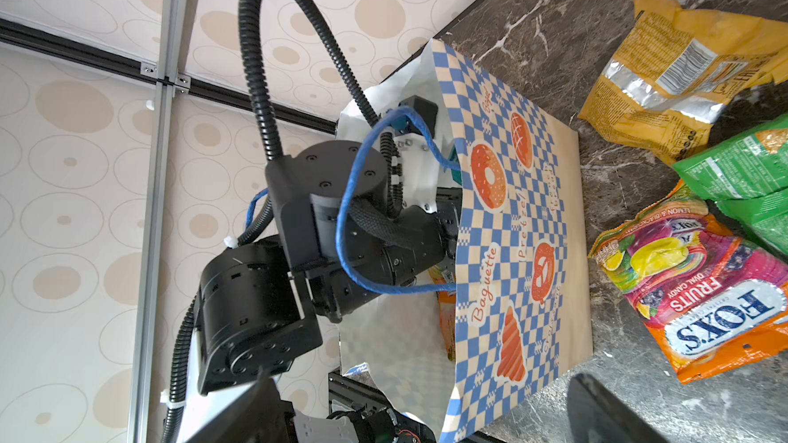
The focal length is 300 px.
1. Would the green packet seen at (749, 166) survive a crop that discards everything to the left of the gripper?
yes
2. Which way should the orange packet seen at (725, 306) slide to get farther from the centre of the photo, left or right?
right
